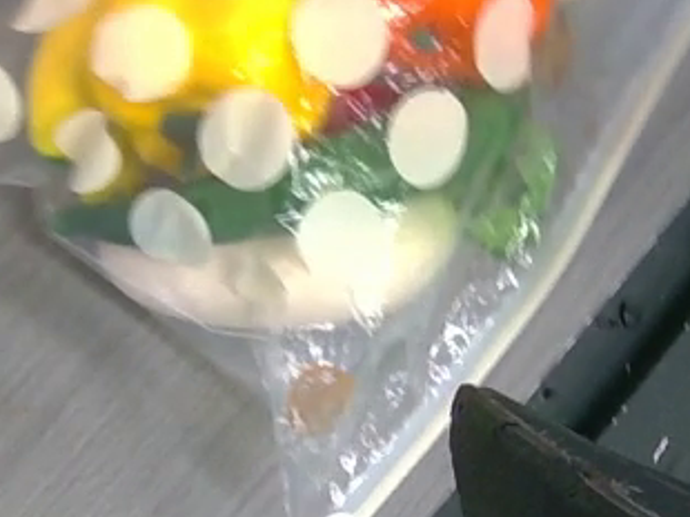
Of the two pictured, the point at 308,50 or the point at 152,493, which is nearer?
the point at 308,50

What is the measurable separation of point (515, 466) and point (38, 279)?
0.900 ft

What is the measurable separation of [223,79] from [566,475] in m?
0.173

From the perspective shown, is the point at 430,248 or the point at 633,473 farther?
the point at 430,248

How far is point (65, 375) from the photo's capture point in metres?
0.355

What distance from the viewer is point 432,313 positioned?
314mm

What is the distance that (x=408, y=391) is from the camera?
1.029 ft

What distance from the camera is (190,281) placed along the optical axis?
282mm

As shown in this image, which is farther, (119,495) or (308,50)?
(119,495)

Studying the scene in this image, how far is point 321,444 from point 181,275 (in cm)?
7.8

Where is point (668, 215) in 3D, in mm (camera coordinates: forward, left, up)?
(463, -159, 21)

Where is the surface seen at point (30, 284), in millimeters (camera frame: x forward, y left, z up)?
(351, 131, -11)

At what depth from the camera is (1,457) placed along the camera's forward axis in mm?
344

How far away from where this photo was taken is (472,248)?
0.312 meters

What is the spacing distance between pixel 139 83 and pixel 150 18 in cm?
1.9

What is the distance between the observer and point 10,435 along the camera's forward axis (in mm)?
346

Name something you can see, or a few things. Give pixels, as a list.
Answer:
- zipper (575,255)

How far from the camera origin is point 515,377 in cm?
43.0
